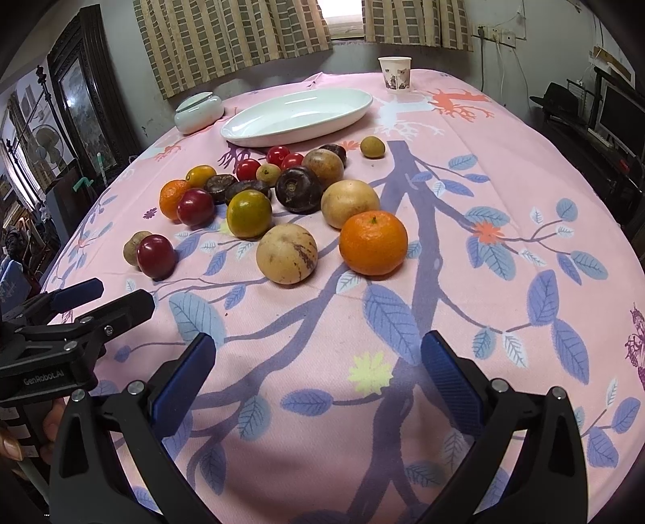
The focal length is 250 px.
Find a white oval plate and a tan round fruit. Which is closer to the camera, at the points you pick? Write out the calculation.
White oval plate: at (305, 115), depth ≈ 38.0 cm
Tan round fruit: at (287, 252), depth ≈ 14.9 cm
Depths: 14.9 < 38.0
Answer: tan round fruit
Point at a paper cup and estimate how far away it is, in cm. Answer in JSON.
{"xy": [395, 68], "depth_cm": 37.1}
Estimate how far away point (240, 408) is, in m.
0.116
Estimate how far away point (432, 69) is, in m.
0.789
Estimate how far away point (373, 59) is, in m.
0.817
